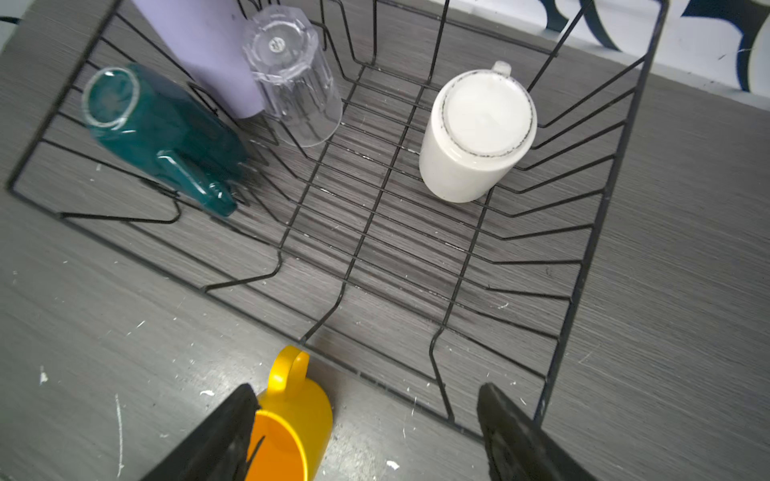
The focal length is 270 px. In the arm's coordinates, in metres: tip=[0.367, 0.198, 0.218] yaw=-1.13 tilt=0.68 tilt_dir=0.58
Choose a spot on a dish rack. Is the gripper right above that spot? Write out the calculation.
Dish rack: pixel (314, 227)
Going straight down, the gripper lands at: (386, 333)
Gap right in the image ≈ -0.081 m
Gap up in the image ≈ 0.111 m
Image right, in the arm's axes = (cos(yaw), sin(yaw)) = (cos(-1.13), sin(-1.13)) = (0.427, -0.904)
Image up, in the arm's axes = (-sin(yaw), cos(yaw)) = (0.904, 0.427)
Move = gap right · image right + gap up · image up = -0.081 · (0.427, -0.904) + 0.111 · (0.904, 0.427) = (0.066, 0.121) m
New position = tip + move = (0.367, 0.198) + (0.066, 0.121) = (0.433, 0.319) m
Length of the move = √(0.066² + 0.121²) = 0.138 m
Lined up (within 0.02 m)? 0.138 ≥ 0.02, so no
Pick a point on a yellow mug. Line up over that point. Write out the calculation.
Yellow mug: pixel (292, 418)
Going straight down, the gripper lands at: (386, 333)
Gap right in the image ≈ -0.069 m
Gap up in the image ≈ -0.050 m
Image right, in the arm's axes = (cos(yaw), sin(yaw)) = (cos(-1.13), sin(-1.13)) = (0.427, -0.904)
Image up, in the arm's axes = (-sin(yaw), cos(yaw)) = (0.904, 0.427)
Move = gap right · image right + gap up · image up = -0.069 · (0.427, -0.904) + (-0.050) · (0.904, 0.427) = (-0.075, 0.041) m
New position = tip + move = (0.367, 0.198) + (-0.075, 0.041) = (0.292, 0.239) m
Length of the move = √((-0.075)² + 0.041²) = 0.085 m
Lined up before moving (within 0.02 m)? 0.085 ≥ 0.02, so no
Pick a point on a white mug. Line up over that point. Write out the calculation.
White mug: pixel (482, 124)
Going straight down, the gripper lands at: (386, 333)
Gap right in the image ≈ 0.082 m
Gap up in the image ≈ 0.157 m
Image right, in the arm's axes = (cos(yaw), sin(yaw)) = (cos(-1.13), sin(-1.13)) = (0.427, -0.904)
Image up, in the arm's axes = (-sin(yaw), cos(yaw)) = (0.904, 0.427)
Move = gap right · image right + gap up · image up = 0.082 · (0.427, -0.904) + 0.157 · (0.904, 0.427) = (0.177, -0.007) m
New position = tip + move = (0.367, 0.198) + (0.177, -0.007) = (0.544, 0.191) m
Length of the move = √(0.177² + (-0.007)²) = 0.177 m
Lined up before moving (within 0.02 m)? 0.177 ≥ 0.02, so no
